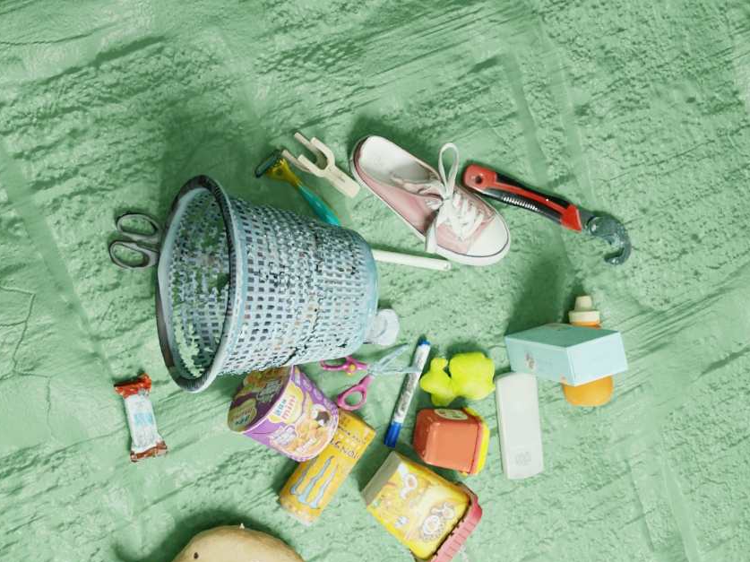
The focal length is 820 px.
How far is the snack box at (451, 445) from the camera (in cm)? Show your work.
Opposite edges: (412, 441), (488, 441)
Physical span across the line of sight ~ 9.8 cm
Apparent span = 488 - 412 = 76 px
Depth = focal length * physical span / apparent span = 820 * 9.8 / 76 = 105.7 cm
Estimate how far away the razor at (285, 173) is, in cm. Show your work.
Opposite edges: (269, 154), (340, 225)
Physical span across the line of sight ~ 12.0 cm
Apparent span = sqrt((340 - 269)**2 + (225 - 154)**2) = 100 px
Depth = focal length * physical span / apparent span = 820 * 12.0 / 100 = 98.4 cm
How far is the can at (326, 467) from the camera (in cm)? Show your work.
Opposite edges: (360, 418), (291, 516)
Physical span across the line of sight ~ 15.1 cm
Apparent span = sqrt((360 - 291)**2 + (516 - 418)**2) = 120 px
Depth = focal length * physical span / apparent span = 820 * 15.1 / 120 = 103.2 cm
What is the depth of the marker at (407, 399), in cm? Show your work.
Opposite edges: (426, 340), (388, 447)
Physical span across the line of sight ~ 14.8 cm
Apparent span = sqrt((426 - 388)**2 + (447 - 340)**2) = 114 px
Depth = focal length * physical span / apparent span = 820 * 14.8 / 114 = 106.5 cm
